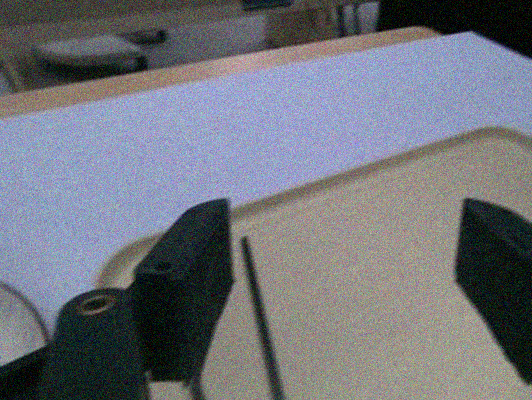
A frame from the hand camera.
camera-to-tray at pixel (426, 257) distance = 9.7 inches.
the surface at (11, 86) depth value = 50.1 inches.
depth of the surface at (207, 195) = 11.8 inches.
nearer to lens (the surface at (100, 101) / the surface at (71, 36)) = The surface at (100, 101).
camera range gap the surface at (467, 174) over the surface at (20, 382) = 9.6 inches.
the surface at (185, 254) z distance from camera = 3.0 inches.
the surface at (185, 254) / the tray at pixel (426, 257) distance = 8.3 inches.
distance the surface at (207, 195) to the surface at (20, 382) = 9.3 inches.
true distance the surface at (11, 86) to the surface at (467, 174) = 54.9 inches.
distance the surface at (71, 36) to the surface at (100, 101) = 41.2 inches.
